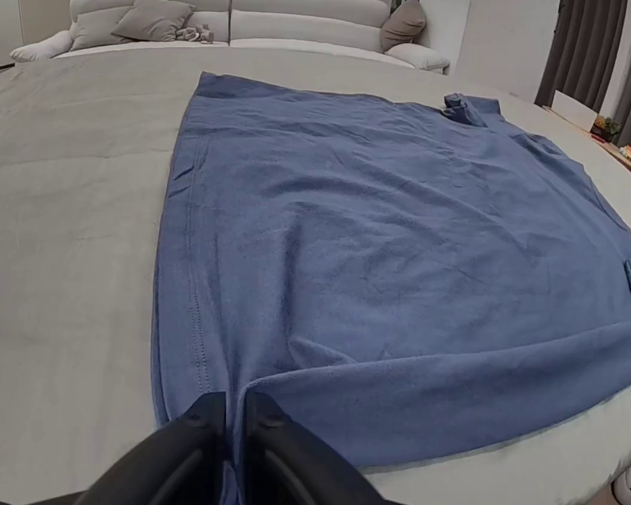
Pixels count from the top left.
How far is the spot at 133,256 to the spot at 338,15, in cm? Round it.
252 centimetres
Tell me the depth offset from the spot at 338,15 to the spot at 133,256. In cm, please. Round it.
-186 centimetres
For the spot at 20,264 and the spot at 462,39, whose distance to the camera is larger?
The spot at 462,39
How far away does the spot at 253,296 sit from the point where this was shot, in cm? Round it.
18 centimetres
